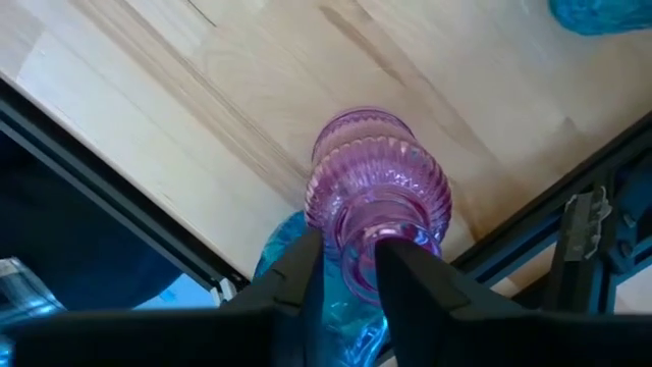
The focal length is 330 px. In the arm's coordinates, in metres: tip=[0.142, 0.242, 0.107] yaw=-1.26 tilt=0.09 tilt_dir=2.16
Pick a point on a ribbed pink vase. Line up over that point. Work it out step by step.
Ribbed pink vase: pixel (379, 192)
Going straight down, the gripper lands at: (358, 147)
Error right in the image ≈ 0.006 m
Error up in the image ≈ 0.015 m, after correcting for the viewing angle (in raw pixels, the point is below the landing spot)
Image right, in the arm's axes = (cos(yaw), sin(yaw)) = (cos(-1.26), sin(-1.26)) = (0.306, -0.952)
Image up, in the arm's axes = (-sin(yaw), cos(yaw)) = (0.952, 0.306)
Move = error right · image right + error up · image up = 0.006 · (0.306, -0.952) + 0.015 · (0.952, 0.306) = (0.016, -0.001) m
Target = tip + move = (0.142, 0.242) + (0.016, -0.001) = (0.158, 0.241) m
Length of the move = √(0.016² + (-0.001)²) = 0.016 m
Lined up before moving (within 0.02 m)? 0.016 < 0.02, so yes
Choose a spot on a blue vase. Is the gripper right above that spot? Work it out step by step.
Blue vase: pixel (592, 16)
Going straight down, the gripper lands at: (358, 147)
Error right in the image ≈ 0.120 m
Error up in the image ≈ 0.075 m
Image right, in the arm's axes = (cos(yaw), sin(yaw)) = (cos(-1.26), sin(-1.26)) = (0.306, -0.952)
Image up, in the arm's axes = (-sin(yaw), cos(yaw)) = (0.952, 0.306)
Move = error right · image right + error up · image up = 0.120 · (0.306, -0.952) + 0.075 · (0.952, 0.306) = (0.108, -0.091) m
Target = tip + move = (0.142, 0.242) + (0.108, -0.091) = (0.250, 0.151) m
Length of the move = √(0.108² + (-0.091)²) = 0.141 m
Lined up (within 0.02 m)? 0.141 ≥ 0.02, so no
